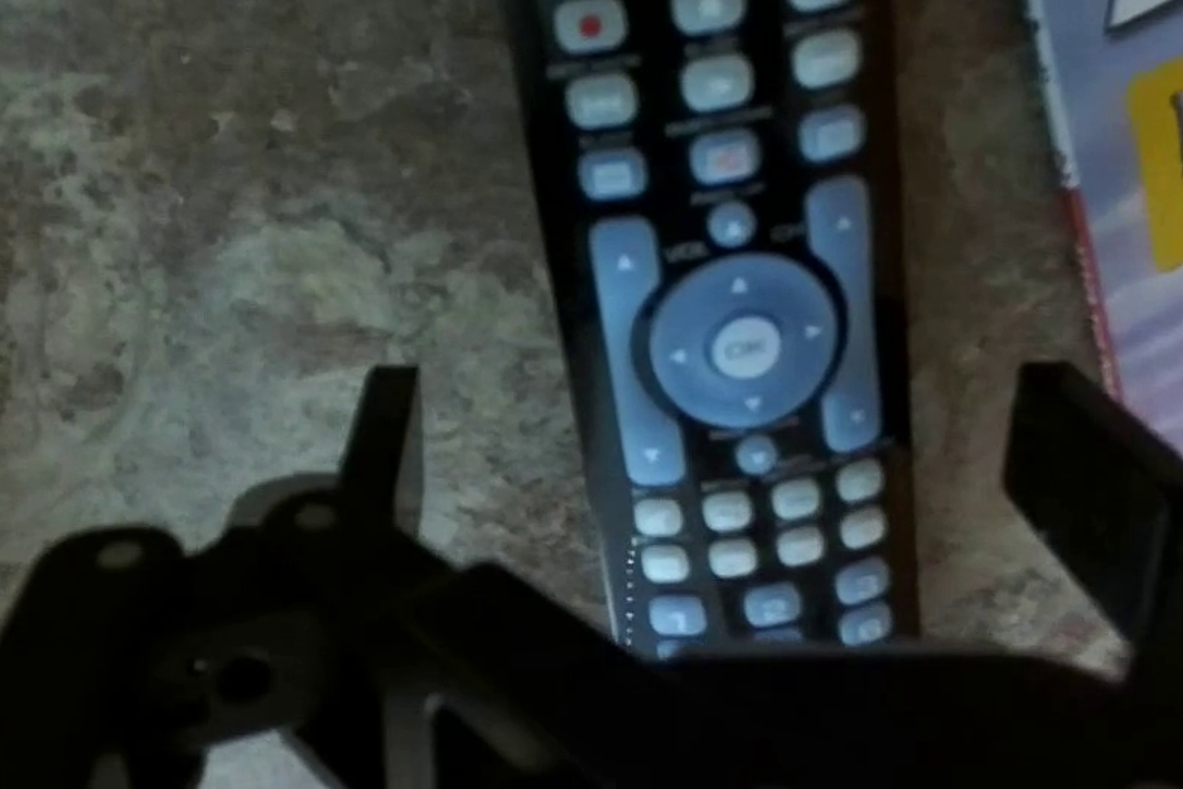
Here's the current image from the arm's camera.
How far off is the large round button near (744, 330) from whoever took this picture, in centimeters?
14.3 centimeters
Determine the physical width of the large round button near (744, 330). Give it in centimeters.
2.5 centimeters
